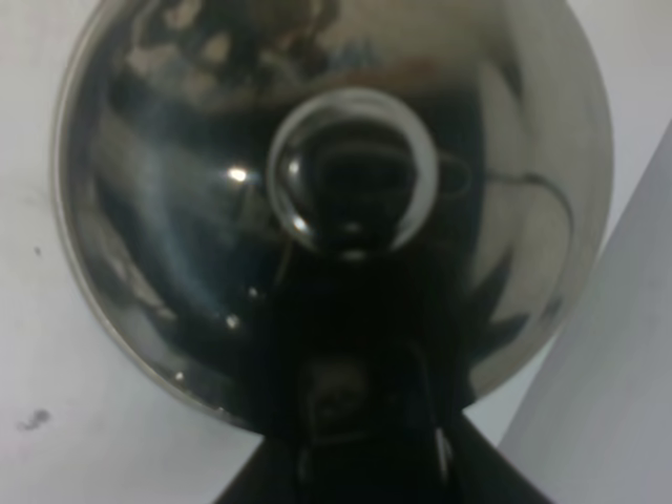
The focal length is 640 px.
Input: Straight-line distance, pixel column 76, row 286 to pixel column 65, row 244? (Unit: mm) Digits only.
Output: 17
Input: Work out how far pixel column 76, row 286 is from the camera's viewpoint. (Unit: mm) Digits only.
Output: 216
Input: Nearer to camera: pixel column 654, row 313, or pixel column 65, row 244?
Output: pixel column 65, row 244
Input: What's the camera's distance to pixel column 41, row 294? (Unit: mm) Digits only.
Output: 214
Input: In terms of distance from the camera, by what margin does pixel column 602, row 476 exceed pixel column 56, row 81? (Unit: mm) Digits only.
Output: 207
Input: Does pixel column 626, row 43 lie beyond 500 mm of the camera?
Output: no
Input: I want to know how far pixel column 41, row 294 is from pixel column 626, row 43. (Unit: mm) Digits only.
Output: 257
